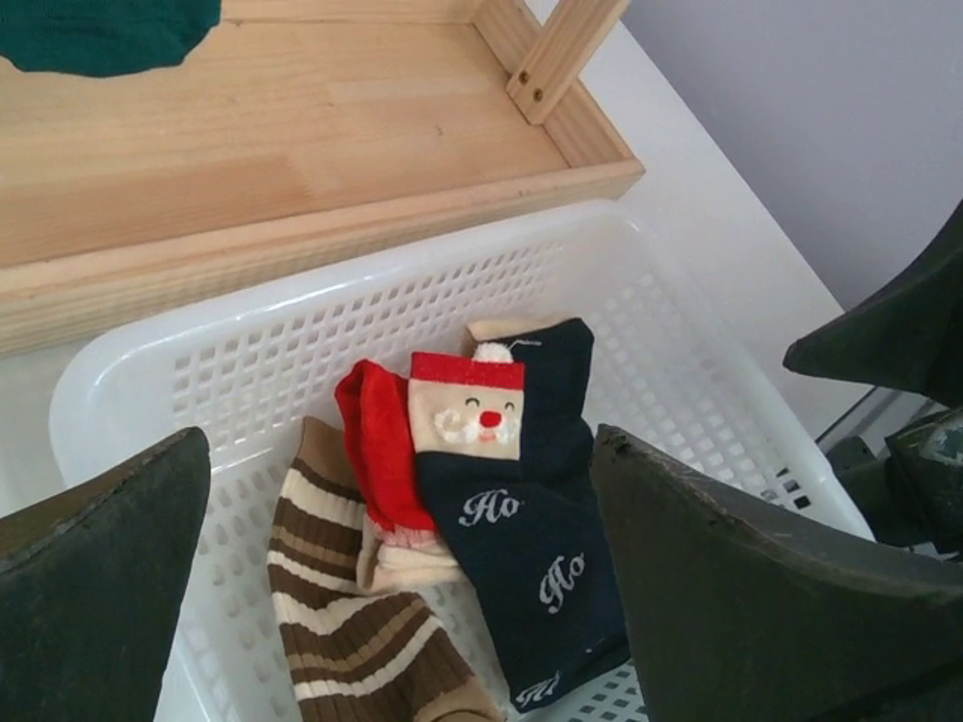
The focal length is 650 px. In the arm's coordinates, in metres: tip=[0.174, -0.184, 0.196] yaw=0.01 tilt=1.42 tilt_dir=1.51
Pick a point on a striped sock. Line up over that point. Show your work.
Striped sock: pixel (378, 668)
Where the gripper would land: (236, 586)
Error right in the image: about 0.055 m
Error up in the image: about -0.036 m
Image right, in the arm's axes = (cos(yaw), sin(yaw)) = (cos(0.01), sin(0.01)) = (1.000, 0.010)
Image up, in the arm's axes = (-sin(yaw), cos(yaw)) = (-0.010, 1.000)
Move = error right * image right + error up * image up = 0.055 * (1.000, 0.010) + (-0.036) * (-0.010, 1.000) = (0.055, -0.035) m
Target = tip + move = (0.174, -0.184) + (0.055, -0.035) = (0.229, -0.219) m
Length of the move = sqrt(0.055^2 + (-0.035)^2) = 0.065 m
Lined up before moving (within 0.02 m)? 0.065 >= 0.02, so no
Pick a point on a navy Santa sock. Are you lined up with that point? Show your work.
Navy Santa sock: pixel (507, 495)
Where the gripper would land: (236, 586)
Error right in the image: about 0.117 m
Error up in the image: about 0.044 m
Image right, in the arm's axes = (cos(yaw), sin(yaw)) = (cos(0.01), sin(0.01)) = (1.000, 0.010)
Image up, in the arm's axes = (-sin(yaw), cos(yaw)) = (-0.010, 1.000)
Move = error right * image right + error up * image up = 0.117 * (1.000, 0.010) + 0.044 * (-0.010, 1.000) = (0.117, 0.045) m
Target = tip + move = (0.174, -0.184) + (0.117, 0.045) = (0.291, -0.139) m
Length of the move = sqrt(0.117^2 + 0.045^2) = 0.125 m
Lined up (within 0.02 m)? 0.125 >= 0.02, so no
